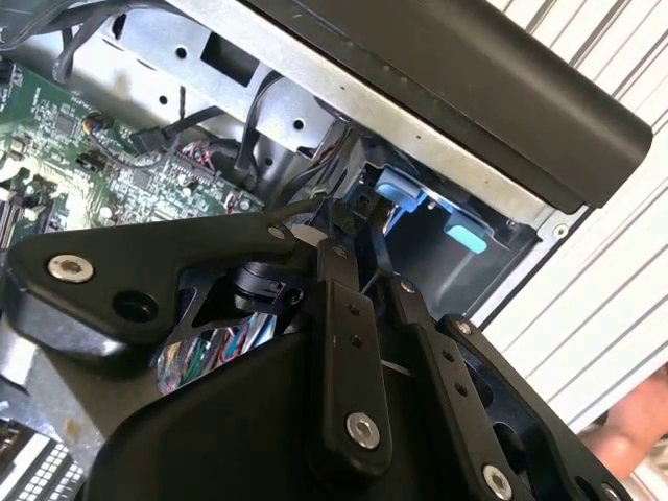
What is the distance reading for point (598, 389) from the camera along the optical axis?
39.3 centimetres

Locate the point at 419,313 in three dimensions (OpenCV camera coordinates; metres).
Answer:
(0.024, 0.018, 0.114)

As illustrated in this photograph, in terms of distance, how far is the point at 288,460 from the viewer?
2.45 inches

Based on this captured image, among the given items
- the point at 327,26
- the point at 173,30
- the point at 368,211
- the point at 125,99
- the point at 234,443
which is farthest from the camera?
the point at 125,99

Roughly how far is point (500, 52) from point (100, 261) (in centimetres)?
11.9

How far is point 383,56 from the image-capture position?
12.0 cm

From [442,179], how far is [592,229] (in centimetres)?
23.2

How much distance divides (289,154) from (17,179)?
0.196m

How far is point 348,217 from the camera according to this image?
5.70 inches

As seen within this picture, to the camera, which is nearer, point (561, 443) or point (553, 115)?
point (561, 443)

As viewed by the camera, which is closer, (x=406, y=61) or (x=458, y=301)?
(x=406, y=61)

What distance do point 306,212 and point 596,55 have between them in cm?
25.1

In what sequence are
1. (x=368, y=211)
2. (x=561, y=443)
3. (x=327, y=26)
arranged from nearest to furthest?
(x=561, y=443)
(x=327, y=26)
(x=368, y=211)

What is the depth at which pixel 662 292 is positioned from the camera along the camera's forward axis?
0.341 metres

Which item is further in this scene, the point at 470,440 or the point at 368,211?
the point at 368,211

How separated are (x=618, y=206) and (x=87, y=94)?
39.3 cm

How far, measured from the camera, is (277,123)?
199 mm

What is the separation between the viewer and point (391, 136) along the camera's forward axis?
0.131m

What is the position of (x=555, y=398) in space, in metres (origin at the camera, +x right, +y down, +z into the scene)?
(0.217, 0.144, 0.398)

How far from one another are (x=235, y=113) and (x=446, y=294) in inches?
5.27

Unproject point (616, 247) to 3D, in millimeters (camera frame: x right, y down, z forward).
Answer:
(225, -1, 325)

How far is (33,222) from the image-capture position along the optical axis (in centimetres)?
29.3

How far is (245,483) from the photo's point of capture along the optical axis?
0.056m
